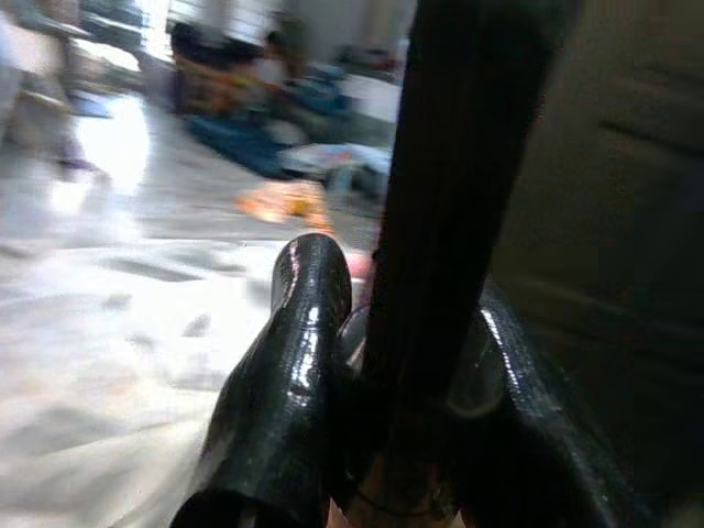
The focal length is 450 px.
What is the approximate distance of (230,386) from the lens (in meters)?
0.063

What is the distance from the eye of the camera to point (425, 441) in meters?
0.058

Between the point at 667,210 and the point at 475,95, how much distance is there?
3.390ft

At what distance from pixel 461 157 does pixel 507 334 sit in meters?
0.028

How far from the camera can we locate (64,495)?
0.877 m

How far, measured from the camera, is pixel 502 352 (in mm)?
64

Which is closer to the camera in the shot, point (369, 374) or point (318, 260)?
point (369, 374)

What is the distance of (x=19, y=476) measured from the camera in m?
0.884

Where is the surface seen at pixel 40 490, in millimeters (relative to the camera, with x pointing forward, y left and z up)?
(873, 614, -441)

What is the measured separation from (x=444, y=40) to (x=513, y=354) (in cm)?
4.3

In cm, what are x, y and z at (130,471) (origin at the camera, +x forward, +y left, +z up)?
(94.9, 47.9, -44.1)

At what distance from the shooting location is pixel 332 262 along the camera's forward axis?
8.9 cm

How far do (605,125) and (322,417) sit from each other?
3.226 feet

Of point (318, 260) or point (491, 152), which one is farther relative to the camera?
point (318, 260)

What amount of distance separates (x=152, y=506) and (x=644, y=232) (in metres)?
1.134

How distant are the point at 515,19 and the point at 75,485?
3.699 feet

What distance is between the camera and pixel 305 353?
6.3 cm

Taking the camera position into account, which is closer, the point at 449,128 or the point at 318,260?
the point at 449,128

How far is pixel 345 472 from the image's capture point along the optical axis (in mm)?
64

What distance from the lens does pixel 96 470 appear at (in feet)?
3.058

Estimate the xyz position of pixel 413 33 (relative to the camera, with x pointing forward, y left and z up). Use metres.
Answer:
(0.054, -0.007, 0.028)
